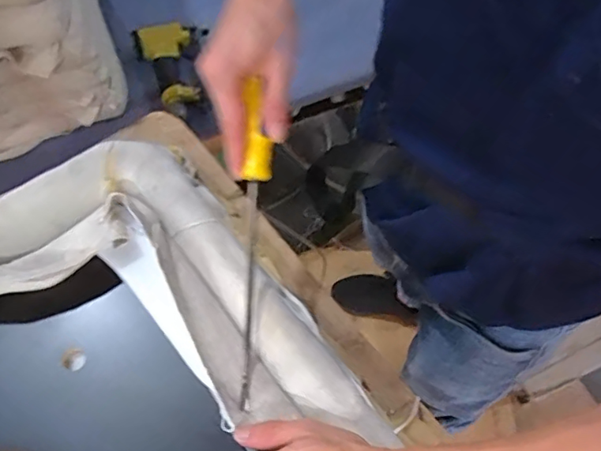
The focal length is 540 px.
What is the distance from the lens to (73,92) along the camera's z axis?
2.894ft

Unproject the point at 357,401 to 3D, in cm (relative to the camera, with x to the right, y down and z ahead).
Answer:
(4.6, 14.3, 42.1)

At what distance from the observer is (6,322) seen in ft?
1.514

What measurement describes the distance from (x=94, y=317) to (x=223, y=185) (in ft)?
0.729

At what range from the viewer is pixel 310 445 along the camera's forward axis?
0.382m

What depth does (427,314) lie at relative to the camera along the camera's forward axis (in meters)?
0.622

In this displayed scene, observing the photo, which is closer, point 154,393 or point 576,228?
point 576,228

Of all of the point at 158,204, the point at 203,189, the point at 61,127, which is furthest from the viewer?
the point at 61,127

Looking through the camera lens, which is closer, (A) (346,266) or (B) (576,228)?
(B) (576,228)

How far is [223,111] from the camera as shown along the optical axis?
17.60 inches

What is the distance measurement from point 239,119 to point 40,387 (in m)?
0.285

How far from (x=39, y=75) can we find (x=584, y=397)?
3.864 ft

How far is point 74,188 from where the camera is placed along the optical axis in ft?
1.675

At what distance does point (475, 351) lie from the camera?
1.783ft

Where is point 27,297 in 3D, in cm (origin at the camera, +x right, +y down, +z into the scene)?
(-25.0, 6.6, 47.1)

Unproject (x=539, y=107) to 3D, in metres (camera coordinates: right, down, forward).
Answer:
(0.100, -0.048, 0.240)

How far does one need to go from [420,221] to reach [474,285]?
68 millimetres

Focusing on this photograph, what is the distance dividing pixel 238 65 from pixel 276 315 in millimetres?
207

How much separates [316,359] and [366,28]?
3.232ft

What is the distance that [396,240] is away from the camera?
19.52 inches

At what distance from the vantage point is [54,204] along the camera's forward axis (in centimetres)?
50.7

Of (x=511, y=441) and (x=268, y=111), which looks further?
(x=268, y=111)

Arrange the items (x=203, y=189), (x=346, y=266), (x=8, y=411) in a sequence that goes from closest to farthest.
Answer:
(x=8, y=411) < (x=203, y=189) < (x=346, y=266)
